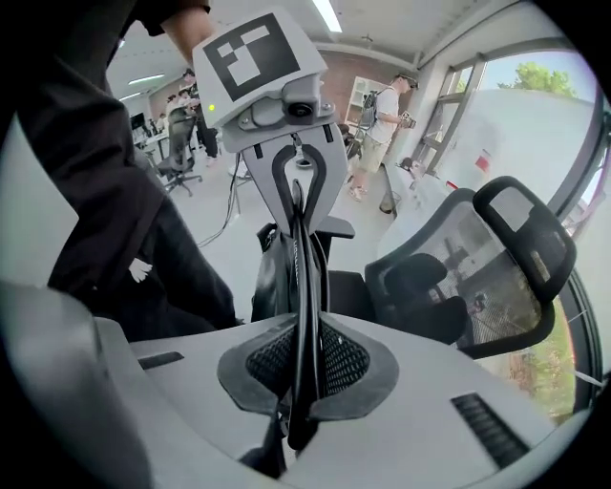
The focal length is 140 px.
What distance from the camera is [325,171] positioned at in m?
0.125

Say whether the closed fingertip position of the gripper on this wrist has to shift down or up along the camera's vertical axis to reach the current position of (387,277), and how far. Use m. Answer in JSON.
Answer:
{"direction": "down", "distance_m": 0.078}

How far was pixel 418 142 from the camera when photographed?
73.11 inches

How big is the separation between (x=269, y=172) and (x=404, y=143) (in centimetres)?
301.8

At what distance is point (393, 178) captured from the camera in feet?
7.089

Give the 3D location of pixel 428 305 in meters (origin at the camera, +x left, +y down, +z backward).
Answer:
(-0.365, 0.194, -0.356)

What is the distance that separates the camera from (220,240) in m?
1.201

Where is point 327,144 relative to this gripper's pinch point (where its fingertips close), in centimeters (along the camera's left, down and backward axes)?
(-2.2, -14.0, -0.5)

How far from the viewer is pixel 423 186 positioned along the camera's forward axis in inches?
29.61

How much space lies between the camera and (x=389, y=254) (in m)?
0.506

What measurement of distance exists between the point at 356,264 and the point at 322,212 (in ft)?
4.014

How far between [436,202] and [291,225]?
86.4cm

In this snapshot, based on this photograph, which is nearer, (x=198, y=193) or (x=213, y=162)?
(x=198, y=193)

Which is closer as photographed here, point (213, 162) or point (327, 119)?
point (327, 119)

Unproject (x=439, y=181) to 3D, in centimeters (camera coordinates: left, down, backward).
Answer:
(-74.8, -35.7, -63.4)

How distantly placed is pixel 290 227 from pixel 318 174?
0.062 meters

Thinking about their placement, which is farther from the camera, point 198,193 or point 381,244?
point 198,193

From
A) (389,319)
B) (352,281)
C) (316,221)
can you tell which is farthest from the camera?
(352,281)

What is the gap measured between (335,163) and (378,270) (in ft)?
1.695

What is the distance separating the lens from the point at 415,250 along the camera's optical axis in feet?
1.419

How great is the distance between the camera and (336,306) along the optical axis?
508mm

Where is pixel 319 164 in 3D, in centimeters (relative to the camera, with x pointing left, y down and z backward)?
(-0.8, -7.4, -12.6)

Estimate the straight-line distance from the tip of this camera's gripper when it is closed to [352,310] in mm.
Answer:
481

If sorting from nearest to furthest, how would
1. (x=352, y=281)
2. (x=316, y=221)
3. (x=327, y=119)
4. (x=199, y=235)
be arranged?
(x=327, y=119)
(x=316, y=221)
(x=352, y=281)
(x=199, y=235)

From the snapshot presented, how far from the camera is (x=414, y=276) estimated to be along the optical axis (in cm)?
41.7

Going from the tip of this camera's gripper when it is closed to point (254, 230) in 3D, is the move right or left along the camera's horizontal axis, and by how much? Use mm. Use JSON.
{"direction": "left", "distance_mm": 528}

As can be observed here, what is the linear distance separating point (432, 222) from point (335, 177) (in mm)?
472
